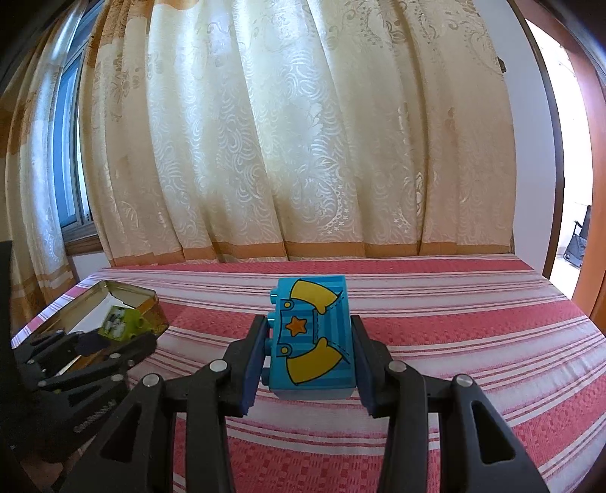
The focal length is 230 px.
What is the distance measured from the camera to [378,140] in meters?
0.352

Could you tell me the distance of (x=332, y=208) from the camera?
410 millimetres

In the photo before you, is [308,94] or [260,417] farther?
[308,94]

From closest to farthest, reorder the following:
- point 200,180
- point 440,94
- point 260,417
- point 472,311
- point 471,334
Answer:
point 260,417 < point 471,334 < point 472,311 < point 440,94 < point 200,180

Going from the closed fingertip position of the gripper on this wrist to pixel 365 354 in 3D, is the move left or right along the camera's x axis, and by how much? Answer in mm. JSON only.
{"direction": "right", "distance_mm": 23}

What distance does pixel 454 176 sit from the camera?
34.1 cm

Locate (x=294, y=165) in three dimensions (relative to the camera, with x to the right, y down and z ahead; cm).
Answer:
(-2.1, -16.9, 39.0)

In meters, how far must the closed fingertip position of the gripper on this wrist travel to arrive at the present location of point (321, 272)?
0.274

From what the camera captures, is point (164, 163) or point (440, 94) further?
point (164, 163)

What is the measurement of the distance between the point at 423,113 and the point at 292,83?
231 mm

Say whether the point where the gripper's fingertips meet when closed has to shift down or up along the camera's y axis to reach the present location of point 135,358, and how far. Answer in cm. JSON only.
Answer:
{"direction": "down", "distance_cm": 3.3}

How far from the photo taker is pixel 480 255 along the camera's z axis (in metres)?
0.392

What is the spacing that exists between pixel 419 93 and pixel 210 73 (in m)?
0.390

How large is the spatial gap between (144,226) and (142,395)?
22.17 inches

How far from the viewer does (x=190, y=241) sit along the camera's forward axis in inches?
18.49

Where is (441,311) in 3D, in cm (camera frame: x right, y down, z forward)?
(17.6, 6.6, 26.1)

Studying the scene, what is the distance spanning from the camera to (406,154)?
0.346 meters

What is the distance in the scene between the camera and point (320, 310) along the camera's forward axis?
0.116 metres

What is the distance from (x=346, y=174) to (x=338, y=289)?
1.009ft

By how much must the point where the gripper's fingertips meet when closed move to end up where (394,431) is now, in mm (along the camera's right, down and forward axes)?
(23, 10, -82)

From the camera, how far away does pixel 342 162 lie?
0.367 metres

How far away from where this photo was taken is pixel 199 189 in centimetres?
44.4

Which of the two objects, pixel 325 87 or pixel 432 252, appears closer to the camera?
pixel 325 87

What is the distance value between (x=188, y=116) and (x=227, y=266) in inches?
13.73

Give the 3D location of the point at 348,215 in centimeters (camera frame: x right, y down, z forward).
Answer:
(7.7, -8.3, 41.2)

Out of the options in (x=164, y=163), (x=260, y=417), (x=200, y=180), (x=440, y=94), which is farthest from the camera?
(x=200, y=180)

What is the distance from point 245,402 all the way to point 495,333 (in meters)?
0.285
